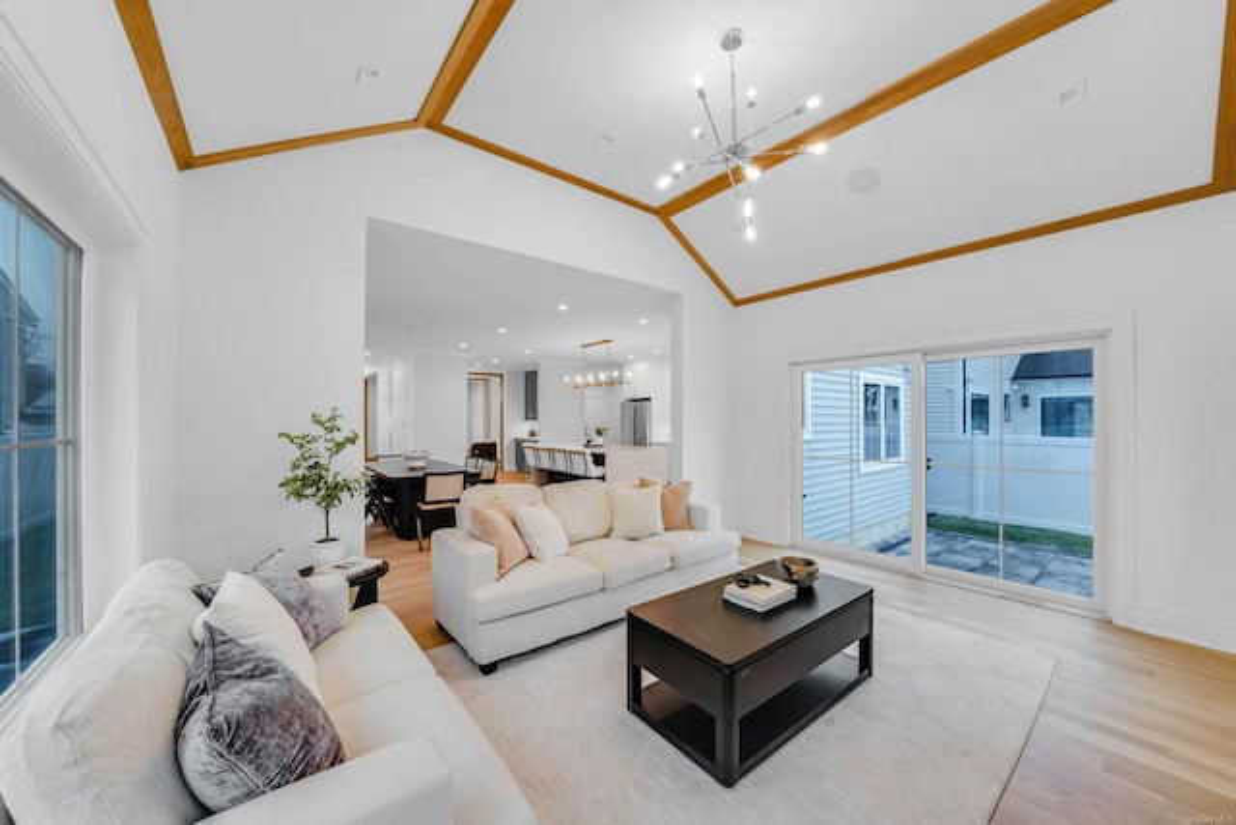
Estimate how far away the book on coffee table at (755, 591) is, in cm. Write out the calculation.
Edges: (726, 584), (790, 601)
Physical size ≈ 31.9 cm
Size in pixels = √((790 − 726)² + (601 − 584)²) = 66 px
Focal length ≈ 490 px
Distance = focal length × physical size / size in pixels = 490 × 31.9 / 66 = 236.8 cm
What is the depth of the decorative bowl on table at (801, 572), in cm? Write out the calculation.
Edges: (780, 566), (818, 566)
Physical size ≈ 20.2 cm
Size in pixels = 818 − 780 = 38 px
Distance = focal length × physical size / size in pixels = 490 × 20.2 / 38 = 260.5 cm
